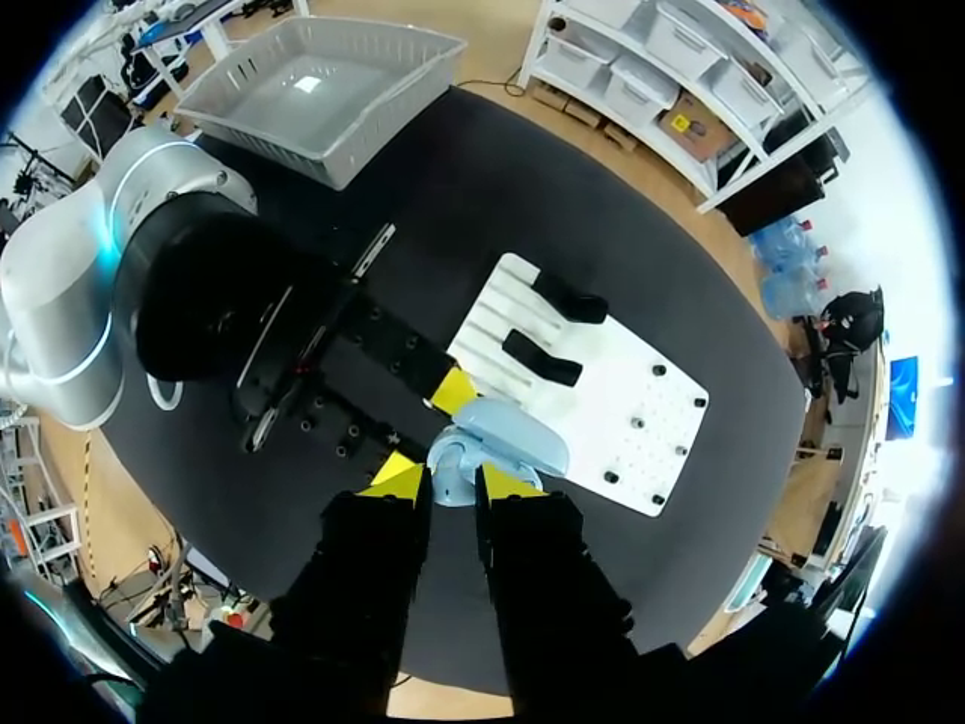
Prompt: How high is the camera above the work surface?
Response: 10.9 in

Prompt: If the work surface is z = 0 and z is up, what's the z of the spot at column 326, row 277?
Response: 6.0 in

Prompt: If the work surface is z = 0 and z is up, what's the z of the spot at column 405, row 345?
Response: 5.8 in

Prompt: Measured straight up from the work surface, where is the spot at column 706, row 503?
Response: 0.0 in

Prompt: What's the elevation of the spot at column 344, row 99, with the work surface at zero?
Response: 0.0 in

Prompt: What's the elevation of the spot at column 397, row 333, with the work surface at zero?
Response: 5.8 in

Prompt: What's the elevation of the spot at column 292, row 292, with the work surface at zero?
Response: 6.0 in

